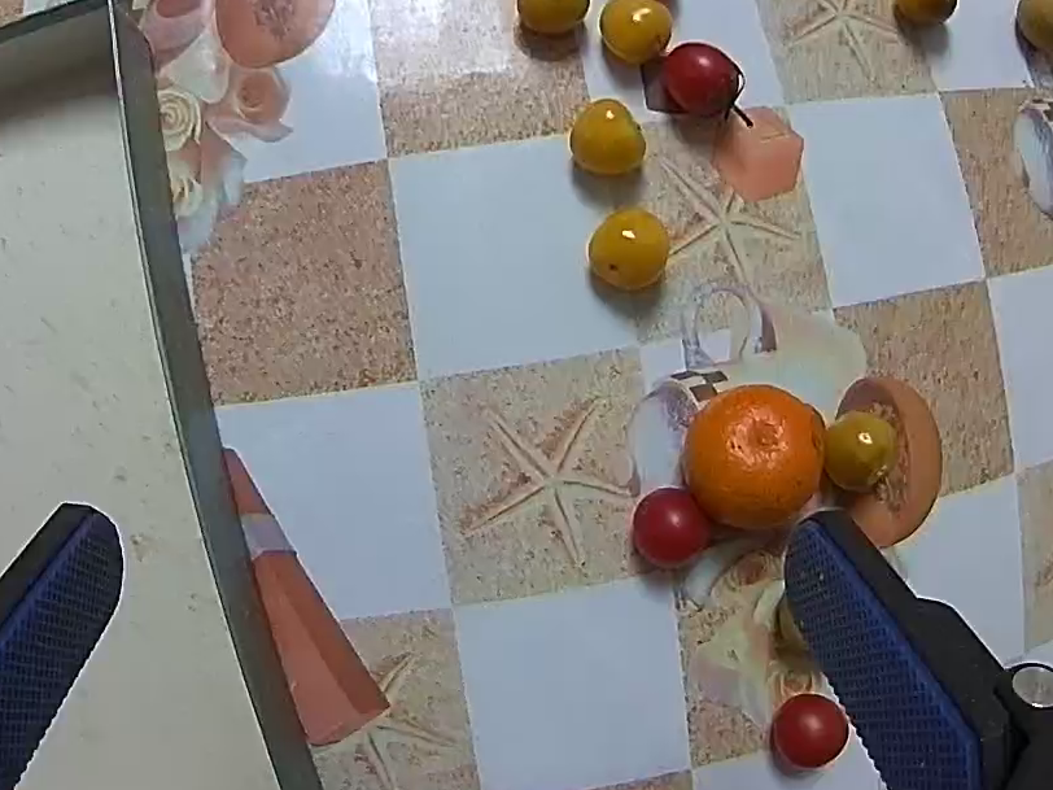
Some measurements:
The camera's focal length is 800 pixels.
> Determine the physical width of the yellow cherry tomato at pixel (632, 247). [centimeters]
2.2
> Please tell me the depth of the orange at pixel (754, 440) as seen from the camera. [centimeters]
19.0
